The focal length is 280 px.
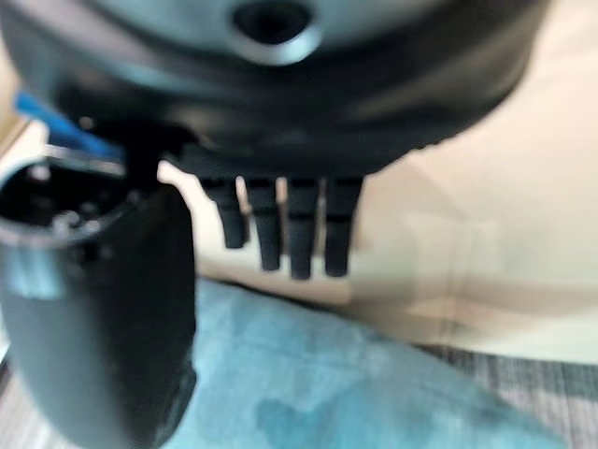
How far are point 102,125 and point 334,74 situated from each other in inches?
1.66

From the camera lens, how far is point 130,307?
6.0 cm

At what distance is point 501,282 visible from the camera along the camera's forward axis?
17.5 cm

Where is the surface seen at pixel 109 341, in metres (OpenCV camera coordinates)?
(-0.040, 0.023, 0.060)

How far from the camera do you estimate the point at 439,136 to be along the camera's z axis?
0.06 meters

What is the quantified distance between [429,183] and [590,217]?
7.3cm

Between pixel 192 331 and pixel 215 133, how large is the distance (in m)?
0.06

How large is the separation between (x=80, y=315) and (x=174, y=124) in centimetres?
4.1

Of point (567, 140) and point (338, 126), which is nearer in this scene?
point (338, 126)

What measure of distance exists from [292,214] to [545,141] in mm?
101

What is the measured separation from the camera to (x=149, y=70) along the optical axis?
4.3 cm

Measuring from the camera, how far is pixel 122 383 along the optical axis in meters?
0.07

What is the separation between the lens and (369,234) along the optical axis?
16.1 cm

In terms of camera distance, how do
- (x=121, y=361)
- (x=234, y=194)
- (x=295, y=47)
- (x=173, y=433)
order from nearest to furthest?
(x=295, y=47)
(x=121, y=361)
(x=173, y=433)
(x=234, y=194)

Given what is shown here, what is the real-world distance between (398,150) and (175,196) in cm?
5.4

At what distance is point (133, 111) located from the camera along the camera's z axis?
48 mm

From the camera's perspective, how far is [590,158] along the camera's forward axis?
4.20 inches

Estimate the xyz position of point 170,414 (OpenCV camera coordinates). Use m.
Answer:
(-0.040, 0.056, 0.088)

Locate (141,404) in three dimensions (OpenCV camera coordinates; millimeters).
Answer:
(-41, 45, 74)

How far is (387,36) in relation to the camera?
4.3 centimetres

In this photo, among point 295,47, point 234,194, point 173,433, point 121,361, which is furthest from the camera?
point 234,194

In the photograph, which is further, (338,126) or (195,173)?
(195,173)

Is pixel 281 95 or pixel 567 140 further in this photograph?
pixel 567 140
